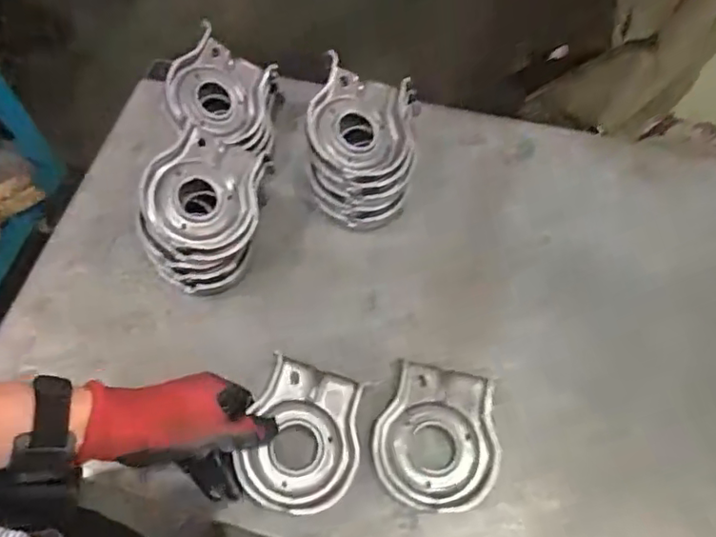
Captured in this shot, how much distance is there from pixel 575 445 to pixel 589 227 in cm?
23.7

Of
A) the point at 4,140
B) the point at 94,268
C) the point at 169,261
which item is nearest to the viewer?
the point at 169,261

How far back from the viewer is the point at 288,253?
606 millimetres

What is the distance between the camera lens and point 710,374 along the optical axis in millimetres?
615

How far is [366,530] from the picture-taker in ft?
1.569

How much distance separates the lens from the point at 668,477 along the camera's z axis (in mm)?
499

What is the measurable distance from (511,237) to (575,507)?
262mm

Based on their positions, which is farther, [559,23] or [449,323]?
[559,23]

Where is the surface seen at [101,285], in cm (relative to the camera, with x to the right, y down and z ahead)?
(-26.8, 1.7, 58.2)

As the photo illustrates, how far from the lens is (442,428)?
0.507 meters

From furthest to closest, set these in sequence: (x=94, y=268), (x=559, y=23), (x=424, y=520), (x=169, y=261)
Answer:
(x=559, y=23), (x=94, y=268), (x=169, y=261), (x=424, y=520)

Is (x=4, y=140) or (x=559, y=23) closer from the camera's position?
(x=4, y=140)

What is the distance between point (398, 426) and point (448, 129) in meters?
0.343

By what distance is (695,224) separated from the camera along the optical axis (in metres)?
0.639

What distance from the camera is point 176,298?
568mm

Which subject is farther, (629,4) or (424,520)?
(629,4)

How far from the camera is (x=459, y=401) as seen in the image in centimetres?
52.3

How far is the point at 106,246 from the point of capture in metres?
0.599

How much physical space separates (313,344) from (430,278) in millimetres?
141

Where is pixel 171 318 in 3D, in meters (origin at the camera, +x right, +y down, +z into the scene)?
(-0.187, 0.050, 0.563)

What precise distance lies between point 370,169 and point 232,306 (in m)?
0.196

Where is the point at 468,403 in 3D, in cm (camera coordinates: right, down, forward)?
(9.9, 12.1, 52.0)

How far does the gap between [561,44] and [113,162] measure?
4.871 ft
